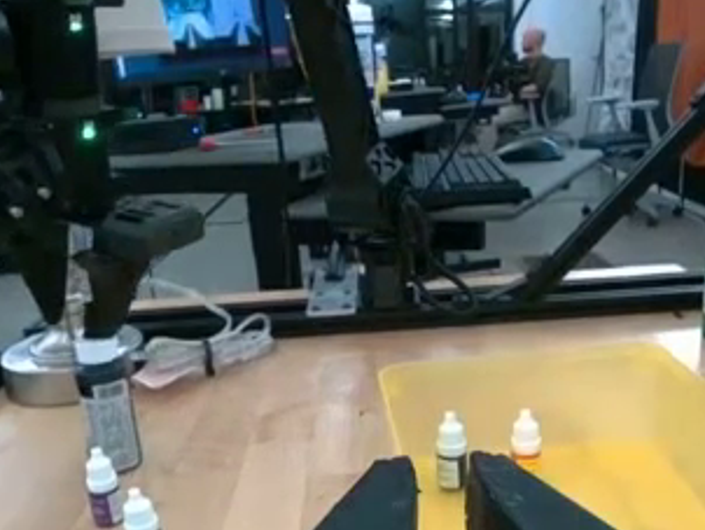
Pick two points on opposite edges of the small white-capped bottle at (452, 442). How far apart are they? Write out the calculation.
Actual size ≈ 4.9 cm
Edges: (452, 412), (452, 489)
Size in the image = 489 - 412 = 77 px
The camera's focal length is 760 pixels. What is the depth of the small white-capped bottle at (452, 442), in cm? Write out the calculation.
Depth = focal length * actual size / size in the image = 760 * 4.9 / 77 = 48.4 cm
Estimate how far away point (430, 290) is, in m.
0.805
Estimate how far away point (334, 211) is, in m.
0.718
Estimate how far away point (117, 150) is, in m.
1.282
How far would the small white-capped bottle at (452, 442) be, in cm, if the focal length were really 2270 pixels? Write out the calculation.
Depth = focal length * actual size / size in the image = 2270 * 4.9 / 77 = 144.5 cm
